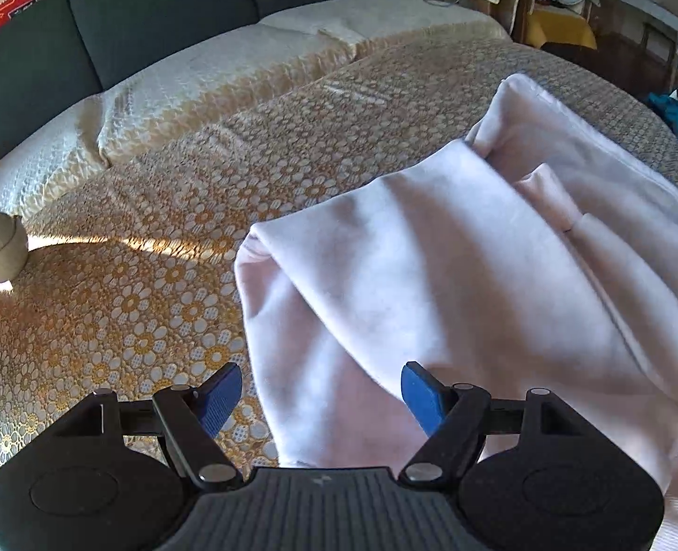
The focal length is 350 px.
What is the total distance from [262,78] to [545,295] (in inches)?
28.15

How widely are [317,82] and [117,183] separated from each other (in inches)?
12.41

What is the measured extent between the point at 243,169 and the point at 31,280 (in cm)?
29.0

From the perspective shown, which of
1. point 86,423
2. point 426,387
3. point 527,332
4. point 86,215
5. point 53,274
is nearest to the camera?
point 86,423

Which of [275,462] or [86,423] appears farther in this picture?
[275,462]

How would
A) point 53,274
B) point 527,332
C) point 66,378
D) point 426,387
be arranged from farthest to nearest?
point 53,274 > point 66,378 > point 527,332 > point 426,387

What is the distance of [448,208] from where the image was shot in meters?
0.245

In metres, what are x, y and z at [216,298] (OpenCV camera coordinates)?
(-0.093, 0.018, 0.259)

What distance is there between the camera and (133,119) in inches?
23.92

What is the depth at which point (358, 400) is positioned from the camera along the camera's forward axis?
0.614 feet

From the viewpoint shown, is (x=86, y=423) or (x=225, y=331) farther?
(x=225, y=331)

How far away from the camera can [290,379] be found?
0.651 feet

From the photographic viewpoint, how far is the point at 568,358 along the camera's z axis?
0.562ft

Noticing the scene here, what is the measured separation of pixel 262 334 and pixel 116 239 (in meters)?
0.221

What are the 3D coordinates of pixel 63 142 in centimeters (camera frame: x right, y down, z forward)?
(-66.6, -33.4, 62.1)

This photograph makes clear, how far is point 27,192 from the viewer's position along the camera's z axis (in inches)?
20.83

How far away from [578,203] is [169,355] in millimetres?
385

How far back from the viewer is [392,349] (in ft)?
0.625

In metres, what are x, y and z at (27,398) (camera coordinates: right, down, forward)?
(-0.284, 0.111, 0.213)

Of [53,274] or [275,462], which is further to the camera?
[53,274]

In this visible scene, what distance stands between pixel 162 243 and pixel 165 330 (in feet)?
0.319

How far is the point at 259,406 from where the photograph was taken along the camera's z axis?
0.682ft

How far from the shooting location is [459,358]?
0.575 feet
